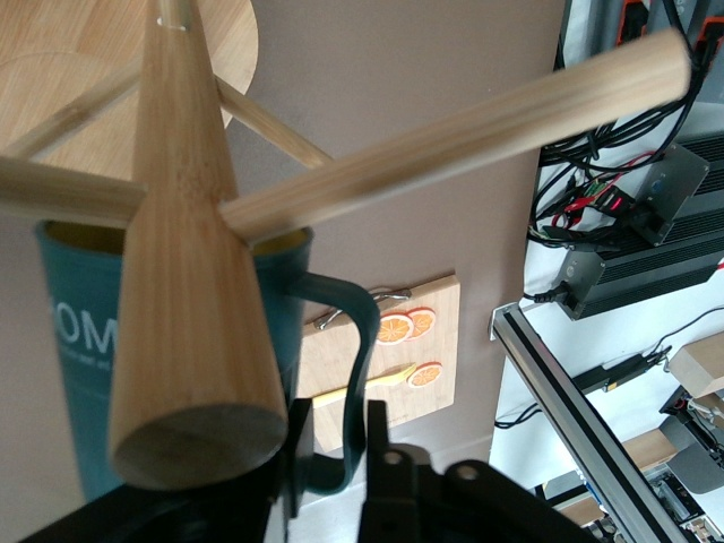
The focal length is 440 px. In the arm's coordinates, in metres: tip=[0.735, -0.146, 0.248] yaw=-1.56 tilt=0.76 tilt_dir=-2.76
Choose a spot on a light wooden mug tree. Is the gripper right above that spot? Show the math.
Light wooden mug tree: at (199, 410)
Where the gripper would land: (338, 442)
Error right in the picture: about -0.028 m
Error up in the picture: about 0.091 m
Picture right, in the arm's axes = (cos(yaw), sin(yaw)) = (cos(-1.56), sin(-1.56)) = (0.011, -1.000)
Picture up, in the arm's axes = (-sin(yaw), cos(yaw)) = (1.000, 0.011)
Move = error right * picture right + error up * picture up = -0.028 * (0.011, -1.000) + 0.091 * (1.000, 0.011) = (0.091, 0.029) m
Target = tip + move = (0.735, -0.146) + (0.091, 0.029) = (0.826, -0.117) m
Length of the move = sqrt(0.091^2 + 0.029^2) = 0.096 m
Lined up (within 0.02 m)? 0.096 >= 0.02, so no
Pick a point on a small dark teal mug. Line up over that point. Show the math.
Small dark teal mug: at (82, 255)
Where the gripper would land: (338, 442)
Error right in the picture: about -0.053 m
Error up in the picture: about 0.088 m
Picture right, in the arm's axes = (cos(yaw), sin(yaw)) = (cos(-1.56), sin(-1.56)) = (0.011, -1.000)
Picture up, in the arm's axes = (-sin(yaw), cos(yaw)) = (1.000, 0.011)
Move = error right * picture right + error up * picture up = -0.053 * (0.011, -1.000) + 0.088 * (1.000, 0.011) = (0.087, 0.054) m
Target = tip + move = (0.735, -0.146) + (0.087, 0.054) = (0.822, -0.092) m
Length of the move = sqrt(0.087^2 + 0.054^2) = 0.102 m
Lined up already (within 0.02 m)? 0.102 >= 0.02, so no
